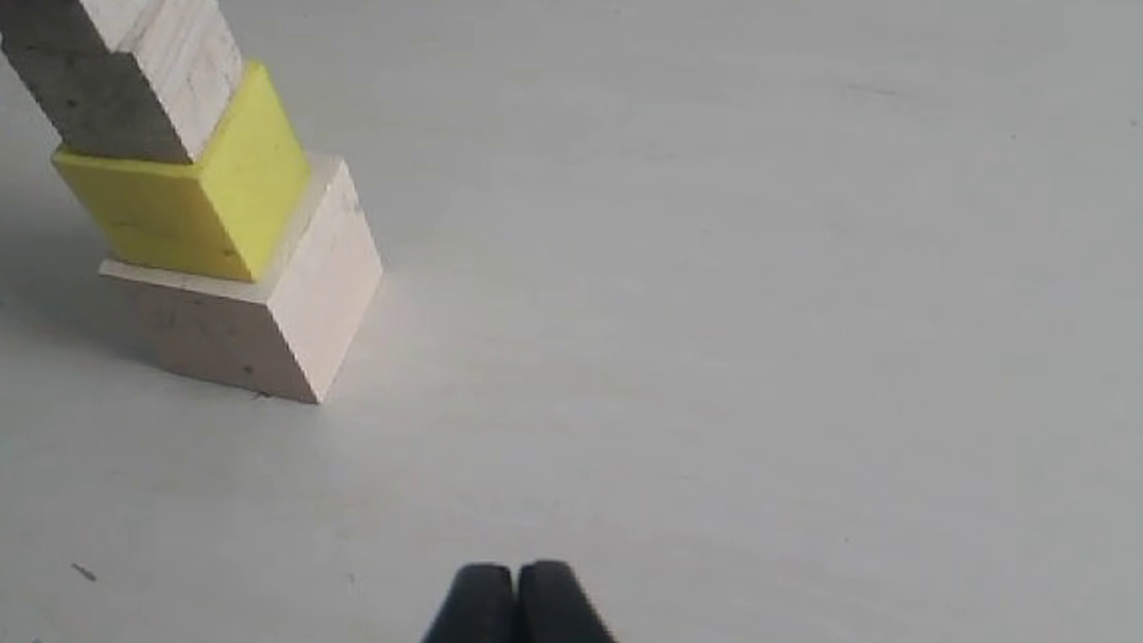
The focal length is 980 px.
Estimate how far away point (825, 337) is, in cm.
43.9
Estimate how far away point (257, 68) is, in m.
0.367
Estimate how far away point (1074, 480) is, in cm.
38.9
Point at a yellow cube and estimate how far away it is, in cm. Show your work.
Position in the image: (208, 217)
Edges: (107, 235), (302, 149)
Span in pixels = √((302 − 107)² + (235 − 149)²) = 213 px
Real span ≈ 8.3 cm
Depth = focal length × real span / span in pixels = 980 × 8.3 / 213 = 38.2 cm
